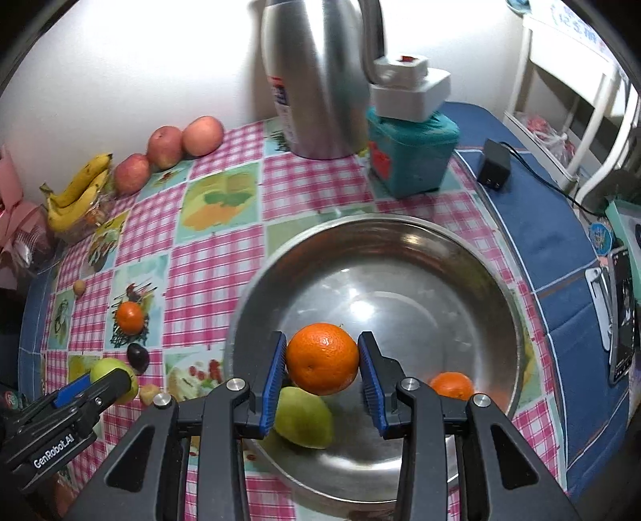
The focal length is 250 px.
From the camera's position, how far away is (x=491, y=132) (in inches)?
11.97

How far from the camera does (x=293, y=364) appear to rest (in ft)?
0.351

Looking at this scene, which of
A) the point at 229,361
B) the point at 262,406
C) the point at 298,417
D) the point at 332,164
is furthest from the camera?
the point at 332,164

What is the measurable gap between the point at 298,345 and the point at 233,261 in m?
0.164

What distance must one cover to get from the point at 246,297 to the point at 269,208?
123 millimetres

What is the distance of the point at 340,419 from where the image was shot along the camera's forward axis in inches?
6.64

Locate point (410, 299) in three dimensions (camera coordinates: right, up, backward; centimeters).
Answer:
(7.9, -2.1, -20.3)

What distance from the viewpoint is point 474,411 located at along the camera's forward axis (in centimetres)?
5.8

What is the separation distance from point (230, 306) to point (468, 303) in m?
0.219

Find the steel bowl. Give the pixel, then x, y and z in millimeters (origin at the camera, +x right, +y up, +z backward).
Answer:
(400, 249), at (73, 24, -211)

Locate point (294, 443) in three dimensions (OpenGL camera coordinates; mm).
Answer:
(-17, -118, -144)

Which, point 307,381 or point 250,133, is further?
point 250,133

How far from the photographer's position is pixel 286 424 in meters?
0.142

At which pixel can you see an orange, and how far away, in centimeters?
(322, 358), 10.3 centimeters

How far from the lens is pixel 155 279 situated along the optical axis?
0.822 feet

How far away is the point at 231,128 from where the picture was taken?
0.375m

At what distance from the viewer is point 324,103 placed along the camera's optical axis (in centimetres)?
22.9

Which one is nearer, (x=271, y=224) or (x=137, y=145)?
(x=271, y=224)

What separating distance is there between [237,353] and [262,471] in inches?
4.24
